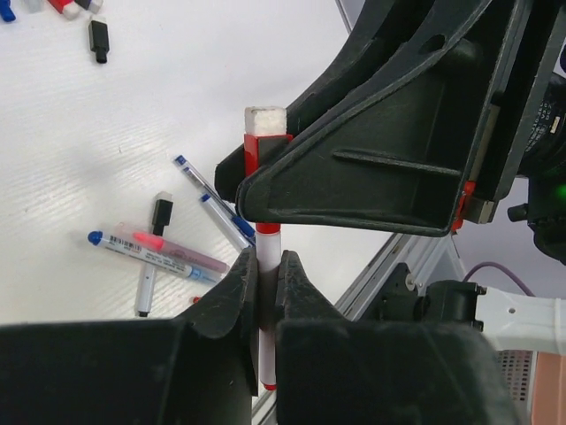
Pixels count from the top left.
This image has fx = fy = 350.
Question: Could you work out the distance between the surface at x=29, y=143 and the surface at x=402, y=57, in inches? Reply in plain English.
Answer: They're about 10.8 inches apart.

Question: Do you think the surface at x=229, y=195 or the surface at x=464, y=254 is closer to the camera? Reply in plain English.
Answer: It looks like the surface at x=229, y=195 is nearer.

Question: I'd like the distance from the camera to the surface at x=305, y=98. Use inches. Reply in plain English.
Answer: Looks like 5.1 inches.

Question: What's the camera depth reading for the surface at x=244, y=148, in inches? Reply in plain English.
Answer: It's roughly 4.5 inches from the lens.

